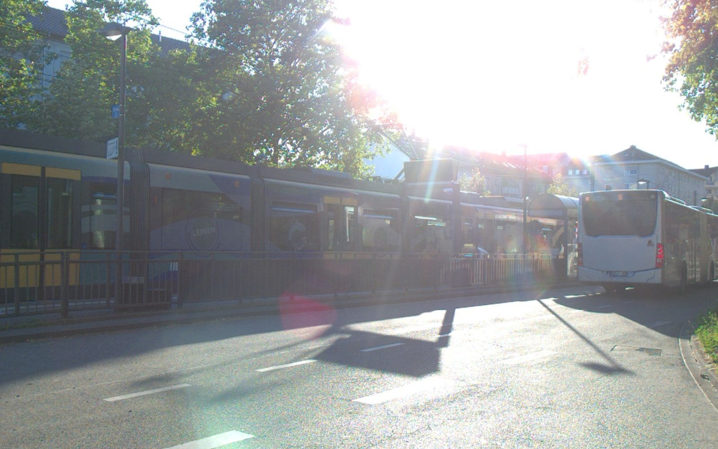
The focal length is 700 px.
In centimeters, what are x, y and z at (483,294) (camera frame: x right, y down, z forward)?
(351, 188, 1987)

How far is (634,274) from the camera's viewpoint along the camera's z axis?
20.4 m

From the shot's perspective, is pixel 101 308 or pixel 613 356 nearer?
pixel 613 356

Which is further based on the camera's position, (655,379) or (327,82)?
(327,82)

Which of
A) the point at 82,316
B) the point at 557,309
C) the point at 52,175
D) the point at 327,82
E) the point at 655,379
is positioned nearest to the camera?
the point at 655,379

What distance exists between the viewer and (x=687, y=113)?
929 inches

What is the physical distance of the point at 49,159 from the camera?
1301 centimetres

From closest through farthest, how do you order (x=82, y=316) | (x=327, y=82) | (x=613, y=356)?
(x=613, y=356) < (x=82, y=316) < (x=327, y=82)

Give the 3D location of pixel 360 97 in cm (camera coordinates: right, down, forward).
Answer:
(7, -670, 3928)

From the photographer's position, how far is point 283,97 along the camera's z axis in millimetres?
38552

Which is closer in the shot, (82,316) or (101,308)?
(82,316)

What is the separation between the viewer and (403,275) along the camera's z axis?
17.6 meters

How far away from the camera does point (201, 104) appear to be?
3707cm

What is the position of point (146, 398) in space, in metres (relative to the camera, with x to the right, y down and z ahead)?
(-2.00, 1.55, 6.59)

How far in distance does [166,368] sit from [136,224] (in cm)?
723

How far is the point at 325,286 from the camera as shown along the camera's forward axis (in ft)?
50.0

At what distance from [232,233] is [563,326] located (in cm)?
780

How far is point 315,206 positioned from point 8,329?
1025 cm

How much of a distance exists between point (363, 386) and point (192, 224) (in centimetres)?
938

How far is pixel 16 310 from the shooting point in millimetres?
11572

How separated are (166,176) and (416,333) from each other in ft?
22.7

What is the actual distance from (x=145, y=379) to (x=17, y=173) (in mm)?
6849

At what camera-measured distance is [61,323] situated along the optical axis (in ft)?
33.6
